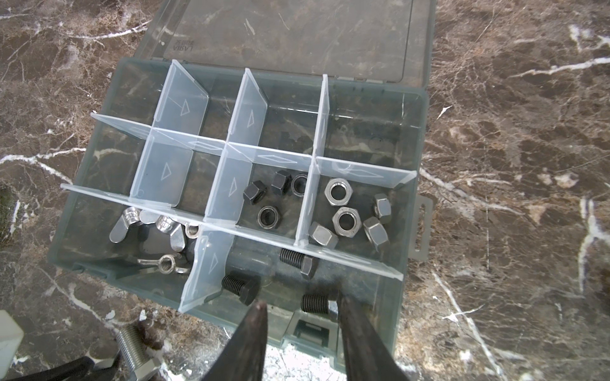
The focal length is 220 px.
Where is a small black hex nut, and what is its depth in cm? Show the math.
Location: (255, 191)
Edges: (246, 200), (263, 183)
Apparent size = sqrt((263 - 246)**2 + (200 - 183)**2) = 24 px
Real size ~ 2.2 cm
Distance from the camera = focal length * real size / apparent size = 220 * 2.2 / 24 = 20.2 cm
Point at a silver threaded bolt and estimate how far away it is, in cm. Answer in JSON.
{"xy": [128, 339], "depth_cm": 20.4}
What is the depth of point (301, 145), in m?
0.22
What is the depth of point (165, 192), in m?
0.21
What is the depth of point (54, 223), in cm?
25.7
